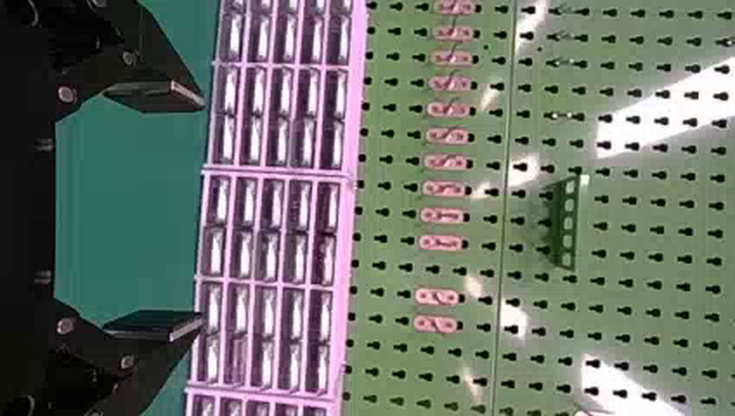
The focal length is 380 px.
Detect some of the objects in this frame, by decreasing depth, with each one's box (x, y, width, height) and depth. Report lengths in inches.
pink plastic link: [433, 26, 40, 16]; 27.9 in
pink plastic link: [432, 50, 41, 16]; 27.8 in
pink plastic link: [428, 76, 44, 16]; 27.8 in
pink plastic link: [426, 102, 46, 16]; 27.6 in
pink plastic link: [426, 128, 44, 16]; 27.6 in
pink plastic link: [425, 154, 45, 16]; 27.6 in
pink plastic link: [423, 180, 43, 18]; 27.5 in
pink plastic link: [421, 208, 44, 16]; 27.4 in
pink plastic link: [420, 236, 45, 15]; 27.3 in
pink plastic link: [416, 288, 43, 19]; 27.3 in
pink plastic link: [414, 315, 45, 20]; 27.2 in
green perforated board: [343, 0, 392, 416]; 26.9 in

